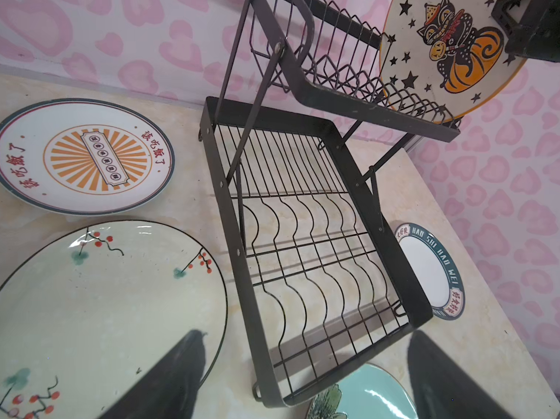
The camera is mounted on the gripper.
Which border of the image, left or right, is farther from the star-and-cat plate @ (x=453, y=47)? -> Left.
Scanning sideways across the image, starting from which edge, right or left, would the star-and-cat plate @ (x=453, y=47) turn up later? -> Left.
